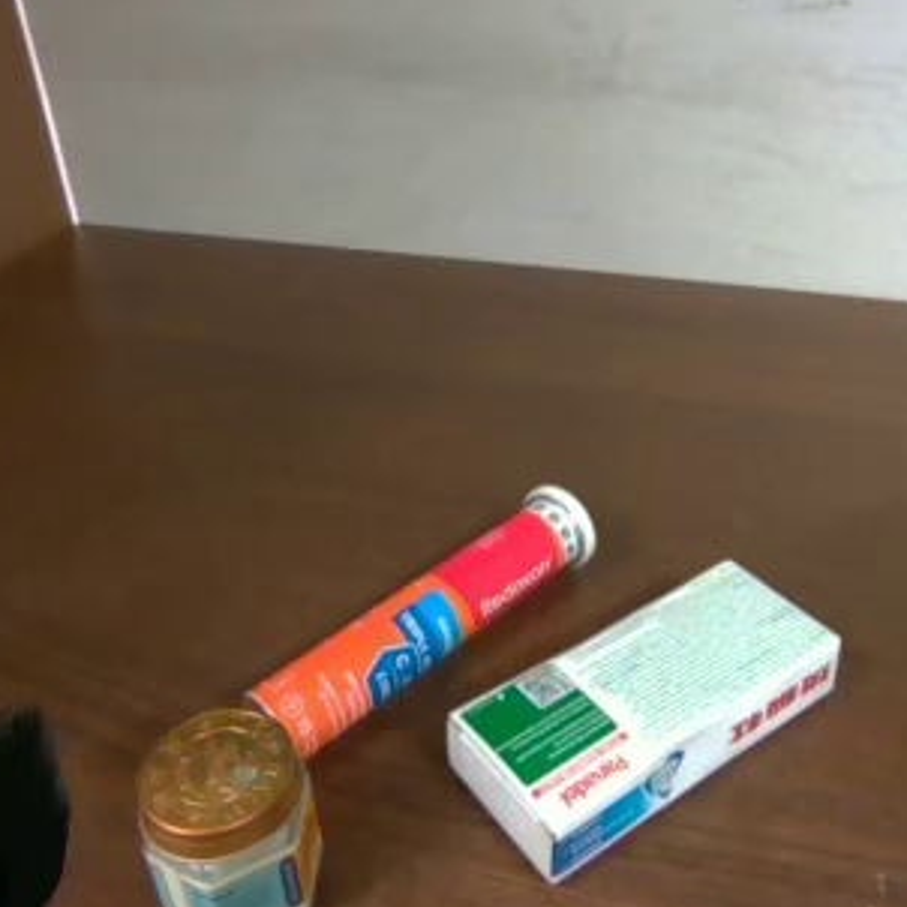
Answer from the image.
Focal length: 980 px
Prompt: Tell me if the container at pixel column 584, row 746 would slide into a 80 mm opening without touching the sides. Yes or no?
Response: yes

Prompt: Is the jar at pixel column 229, row 827 nearer to the camera than the container at pixel column 584, row 746, or the other way round?
Response: The jar, I think.

